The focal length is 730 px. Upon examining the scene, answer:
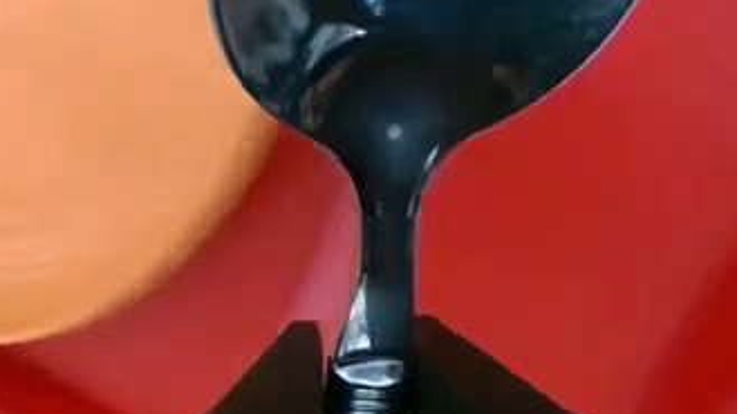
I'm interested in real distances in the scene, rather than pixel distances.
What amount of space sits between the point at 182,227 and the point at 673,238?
0.420ft

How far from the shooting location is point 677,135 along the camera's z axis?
0.620 ft

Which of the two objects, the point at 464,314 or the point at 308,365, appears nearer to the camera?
the point at 308,365

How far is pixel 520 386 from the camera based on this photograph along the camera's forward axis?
83 mm

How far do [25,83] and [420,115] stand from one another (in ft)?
0.58

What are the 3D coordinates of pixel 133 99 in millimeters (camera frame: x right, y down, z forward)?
(-71, -32, 211)

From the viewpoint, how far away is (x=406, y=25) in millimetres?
88

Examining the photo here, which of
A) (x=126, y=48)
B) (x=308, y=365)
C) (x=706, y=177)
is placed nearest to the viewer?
(x=308, y=365)

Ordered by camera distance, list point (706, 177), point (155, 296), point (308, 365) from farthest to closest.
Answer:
point (155, 296) → point (706, 177) → point (308, 365)

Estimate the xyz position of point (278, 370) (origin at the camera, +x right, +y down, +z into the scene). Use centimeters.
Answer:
(-1.1, 1.9, 8.4)

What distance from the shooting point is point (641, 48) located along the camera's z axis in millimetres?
188

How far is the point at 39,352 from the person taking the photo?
0.807ft

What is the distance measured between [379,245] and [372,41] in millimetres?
25

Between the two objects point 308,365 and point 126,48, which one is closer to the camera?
point 308,365

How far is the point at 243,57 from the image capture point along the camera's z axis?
9.0cm

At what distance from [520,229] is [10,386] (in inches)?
7.04

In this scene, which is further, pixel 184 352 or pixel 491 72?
pixel 184 352

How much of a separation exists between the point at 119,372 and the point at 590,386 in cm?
15.0

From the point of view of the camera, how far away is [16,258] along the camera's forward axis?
0.22 m

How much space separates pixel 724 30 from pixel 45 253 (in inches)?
7.80

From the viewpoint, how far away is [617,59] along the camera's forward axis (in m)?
0.19

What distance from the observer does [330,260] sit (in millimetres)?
216

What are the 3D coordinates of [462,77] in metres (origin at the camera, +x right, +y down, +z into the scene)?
(0.011, -0.016, 0.090)
